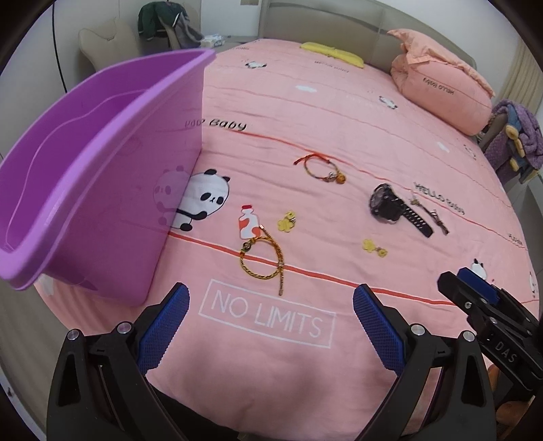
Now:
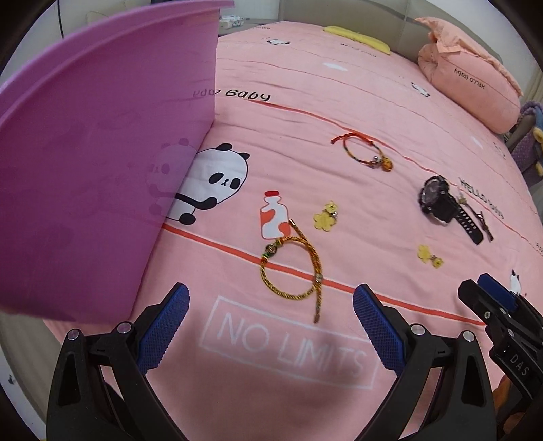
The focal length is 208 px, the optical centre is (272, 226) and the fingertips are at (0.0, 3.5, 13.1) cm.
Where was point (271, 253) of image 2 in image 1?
[246, 248]
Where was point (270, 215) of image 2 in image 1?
[246, 222]
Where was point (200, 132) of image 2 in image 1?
[192, 159]
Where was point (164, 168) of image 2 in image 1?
[167, 190]
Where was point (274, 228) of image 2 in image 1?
[248, 231]
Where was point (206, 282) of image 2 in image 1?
[202, 270]
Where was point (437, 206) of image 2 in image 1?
[382, 208]
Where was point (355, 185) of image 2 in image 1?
[311, 196]
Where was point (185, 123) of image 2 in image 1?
[180, 152]
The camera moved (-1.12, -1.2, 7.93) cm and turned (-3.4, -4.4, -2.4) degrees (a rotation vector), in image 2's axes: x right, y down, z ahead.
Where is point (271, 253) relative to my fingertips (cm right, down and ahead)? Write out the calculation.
Match in image 1: (246, 248)
Lens distortion: small
Without the rotation = (246, 248) rotated by (3.4, 4.4, 2.4) degrees = (262, 235)
Disparity in y = 235 − 253 = -18 px
Pixels from centre = 235 − 226 = 9 px
Depth = (focal length × move down − pixels from centre × move ahead) ÷ disparity = (208 × (-1.2) − 9 × 7.93) ÷ (-18) = (-249.6 − 71.37) ÷ (-18) = -320.97 ÷ (-18) = 17.8 cm
Right of the camera = (x − centre x) × depth ÷ focal length = (271 − 272) × 17.8 ÷ 208 = -0.1 cm
Down from the camera = (y − centre y) × depth ÷ focal length = (253 − 226) × 17.8 ÷ 208 = 2.3 cm
From the fingertips = (right, down, depth) − fingertips = (-0.1, 2.3, 17.8) − (0.0, 3.5, 13.1) = (-0.1, -1.2, 4.7) cm
Is that point where the fingertips would close? no
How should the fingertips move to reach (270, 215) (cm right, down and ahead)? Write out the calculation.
Match in image 1: (246, 222)
Lens distortion: small
Without the rotation = (246, 222) rotated by (3.4, 4.4, 2.4) degrees = (262, 209)
Disparity in x = 262 − 270 = -8 px, too small to triangulate
Depth ≈ 20.0 cm
Right of the camera = (x − centre x) × depth ÷ focal length = (270 − 272) × 20.0 ÷ 208 = -0.2 cm
Down from the camera = (y − centre y) × depth ÷ focal length = (215 − 226) × 20.0 ÷ 208 = -1.1 cm
From the fingertips = (right, down, depth) − fingertips = (-0.2, -1.1, 20.0) − (0.0, 3.5, 13.1) = (-0.2, -4.6, 6.9) cm
Is that point where the fingertips would close? no
